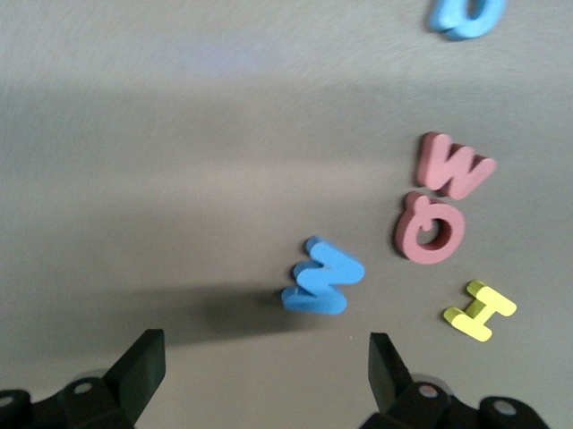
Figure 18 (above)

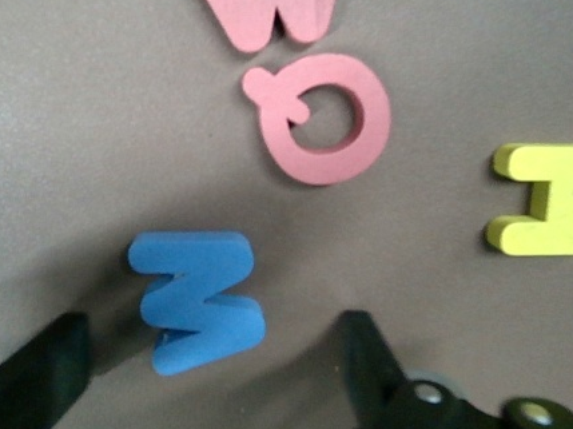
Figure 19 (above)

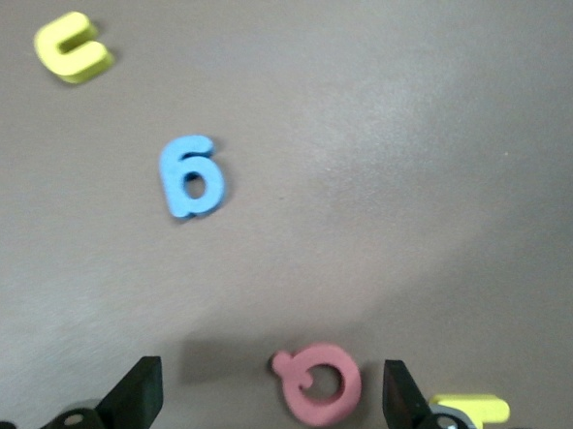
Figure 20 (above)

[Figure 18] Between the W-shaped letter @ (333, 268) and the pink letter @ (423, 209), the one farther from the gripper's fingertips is the pink letter.
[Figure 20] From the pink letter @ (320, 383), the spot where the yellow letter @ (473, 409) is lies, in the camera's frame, 6 centimetres right, 1 centimetre down and 1 centimetre back.
